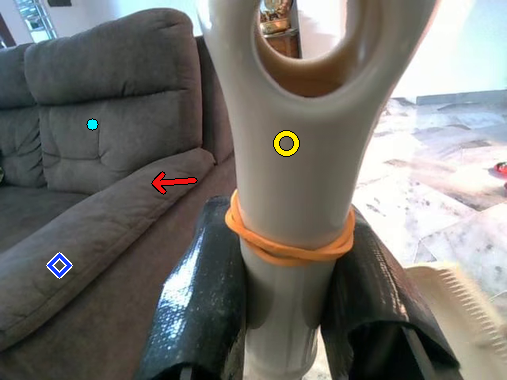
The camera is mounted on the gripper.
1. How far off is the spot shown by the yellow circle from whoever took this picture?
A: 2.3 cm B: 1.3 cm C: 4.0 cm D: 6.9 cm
D
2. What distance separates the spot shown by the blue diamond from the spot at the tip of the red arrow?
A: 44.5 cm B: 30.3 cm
B
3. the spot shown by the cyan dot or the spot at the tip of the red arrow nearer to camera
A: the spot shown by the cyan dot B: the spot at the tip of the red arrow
B
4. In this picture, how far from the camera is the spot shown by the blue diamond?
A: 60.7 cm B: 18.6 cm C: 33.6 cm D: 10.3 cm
A
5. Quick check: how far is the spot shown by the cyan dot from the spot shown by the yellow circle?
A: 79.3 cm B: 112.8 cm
B
